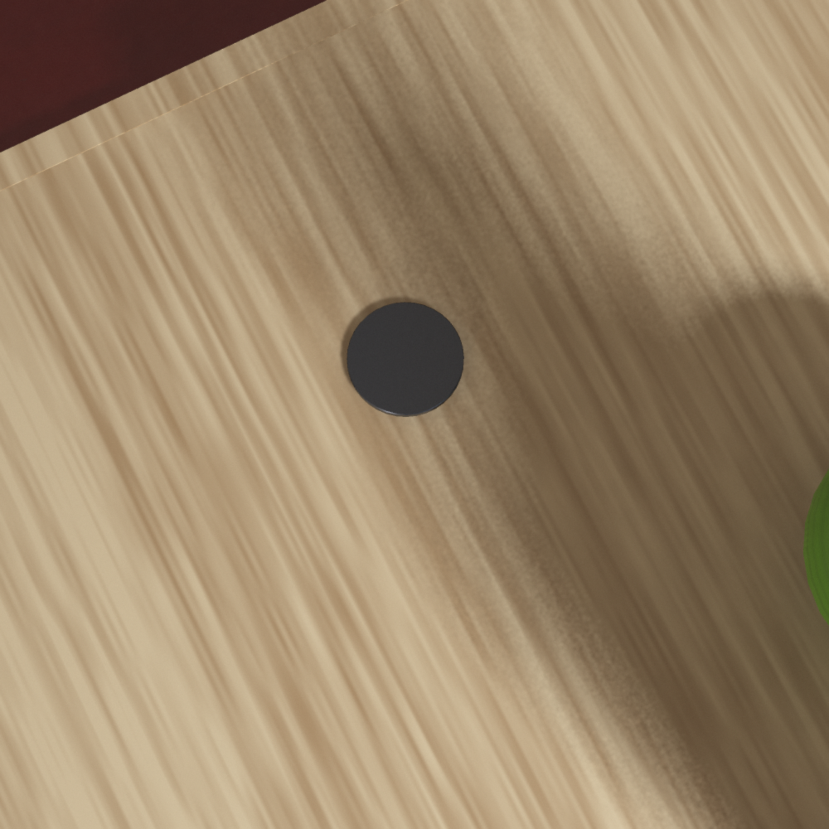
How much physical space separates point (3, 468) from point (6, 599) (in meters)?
0.028

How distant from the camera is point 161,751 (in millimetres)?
486

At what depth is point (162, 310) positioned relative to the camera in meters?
0.509

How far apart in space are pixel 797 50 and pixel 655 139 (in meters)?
0.039

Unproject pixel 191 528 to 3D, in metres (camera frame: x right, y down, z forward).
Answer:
(-0.047, 0.024, 0.497)

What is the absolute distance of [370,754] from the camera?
48.5cm

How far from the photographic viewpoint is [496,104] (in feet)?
1.707

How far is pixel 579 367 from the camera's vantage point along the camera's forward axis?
1.659ft

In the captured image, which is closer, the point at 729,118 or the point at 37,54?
the point at 729,118

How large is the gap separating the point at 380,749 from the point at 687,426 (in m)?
0.095

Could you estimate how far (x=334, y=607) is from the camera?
493mm

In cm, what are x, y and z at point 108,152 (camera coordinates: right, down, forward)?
(-6.8, -5.8, 51.7)

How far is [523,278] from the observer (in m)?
0.511

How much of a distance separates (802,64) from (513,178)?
2.77 inches

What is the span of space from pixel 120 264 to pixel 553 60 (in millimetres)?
107

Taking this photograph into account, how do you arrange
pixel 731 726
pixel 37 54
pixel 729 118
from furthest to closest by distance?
1. pixel 37 54
2. pixel 729 118
3. pixel 731 726

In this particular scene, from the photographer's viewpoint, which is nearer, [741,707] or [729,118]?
[741,707]

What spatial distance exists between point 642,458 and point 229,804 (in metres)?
0.114

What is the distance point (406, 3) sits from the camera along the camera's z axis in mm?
526

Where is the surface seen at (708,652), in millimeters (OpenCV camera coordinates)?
(62, 50, 491)

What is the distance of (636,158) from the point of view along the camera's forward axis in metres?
0.517

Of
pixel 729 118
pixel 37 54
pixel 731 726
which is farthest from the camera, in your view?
pixel 37 54

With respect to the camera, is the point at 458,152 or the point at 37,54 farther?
the point at 37,54
